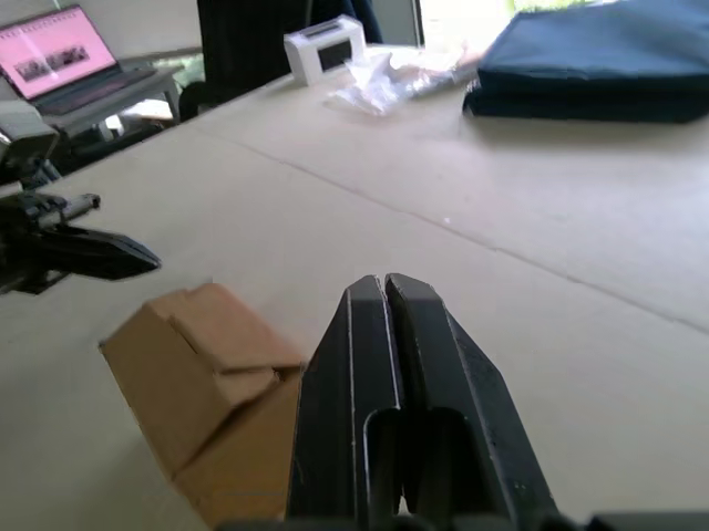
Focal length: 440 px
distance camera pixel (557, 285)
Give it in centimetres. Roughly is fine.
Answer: 26
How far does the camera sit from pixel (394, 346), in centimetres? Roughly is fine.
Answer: 7
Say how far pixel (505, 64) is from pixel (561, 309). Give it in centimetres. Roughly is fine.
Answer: 30
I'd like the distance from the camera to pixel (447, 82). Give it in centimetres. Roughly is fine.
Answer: 55
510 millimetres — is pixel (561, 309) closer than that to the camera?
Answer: Yes.
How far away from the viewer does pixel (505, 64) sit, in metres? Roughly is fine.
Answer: 0.44
